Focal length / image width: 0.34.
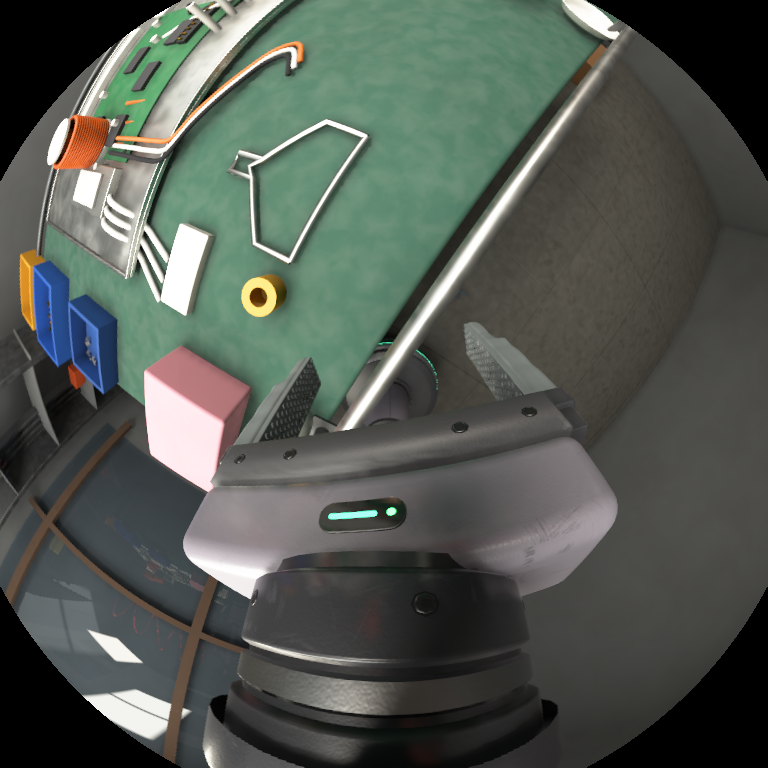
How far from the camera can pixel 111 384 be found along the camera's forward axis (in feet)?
1.669

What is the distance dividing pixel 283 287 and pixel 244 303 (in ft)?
0.250

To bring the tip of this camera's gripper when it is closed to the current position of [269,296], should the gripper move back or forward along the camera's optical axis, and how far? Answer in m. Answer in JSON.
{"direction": "forward", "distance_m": 0.212}

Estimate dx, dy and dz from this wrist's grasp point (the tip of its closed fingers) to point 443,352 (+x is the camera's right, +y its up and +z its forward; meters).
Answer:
(0.290, 0.135, 1.079)

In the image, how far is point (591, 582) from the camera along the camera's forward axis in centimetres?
98.1

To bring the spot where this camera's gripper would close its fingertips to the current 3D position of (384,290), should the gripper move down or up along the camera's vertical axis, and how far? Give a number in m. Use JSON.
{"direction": "up", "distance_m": 0.144}

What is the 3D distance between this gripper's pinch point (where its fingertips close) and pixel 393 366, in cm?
11.5

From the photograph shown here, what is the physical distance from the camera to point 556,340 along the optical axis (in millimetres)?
1203

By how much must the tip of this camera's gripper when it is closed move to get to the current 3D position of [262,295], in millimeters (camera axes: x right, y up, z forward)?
(-236, 148, 259)

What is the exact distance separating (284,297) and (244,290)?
0.077 meters

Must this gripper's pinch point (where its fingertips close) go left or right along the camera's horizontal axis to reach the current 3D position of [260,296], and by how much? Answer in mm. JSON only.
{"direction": "left", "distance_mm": 236}

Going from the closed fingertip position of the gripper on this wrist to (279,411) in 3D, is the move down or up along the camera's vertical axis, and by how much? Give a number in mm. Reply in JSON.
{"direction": "down", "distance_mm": 35}

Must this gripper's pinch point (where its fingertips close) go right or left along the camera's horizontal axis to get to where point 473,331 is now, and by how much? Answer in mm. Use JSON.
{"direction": "right", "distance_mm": 53}

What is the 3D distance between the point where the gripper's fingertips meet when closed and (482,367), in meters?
0.068

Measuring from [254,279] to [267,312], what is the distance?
0.063 m

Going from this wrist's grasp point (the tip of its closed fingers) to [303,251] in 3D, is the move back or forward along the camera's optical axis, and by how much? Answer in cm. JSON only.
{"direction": "forward", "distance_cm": 22.1}

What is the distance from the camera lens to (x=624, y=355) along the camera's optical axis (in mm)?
1215

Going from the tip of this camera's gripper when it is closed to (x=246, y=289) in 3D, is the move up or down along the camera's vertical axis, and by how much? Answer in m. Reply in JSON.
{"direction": "up", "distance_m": 0.143}

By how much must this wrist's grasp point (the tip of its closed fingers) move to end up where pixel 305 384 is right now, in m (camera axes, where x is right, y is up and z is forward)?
(-0.055, -0.021, -0.017)

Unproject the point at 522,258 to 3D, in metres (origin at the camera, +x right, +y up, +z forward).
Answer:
(0.651, 0.590, 1.013)
